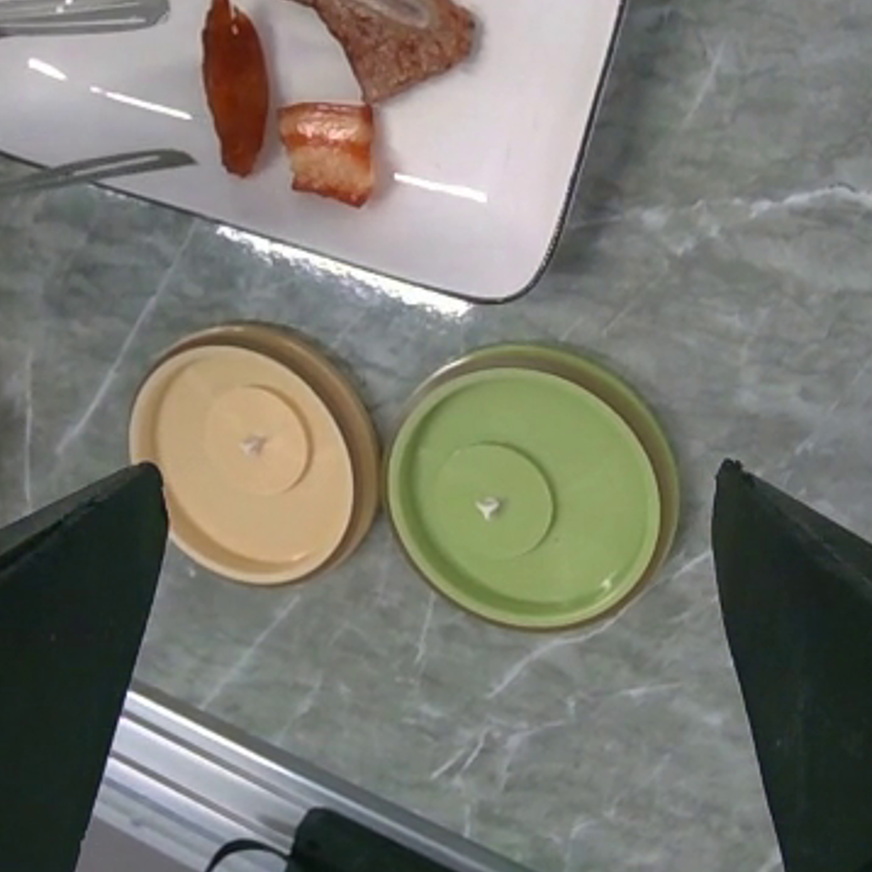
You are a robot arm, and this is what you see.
### Could you tell me the width of the green lid located at x=522, y=483?
104 millimeters

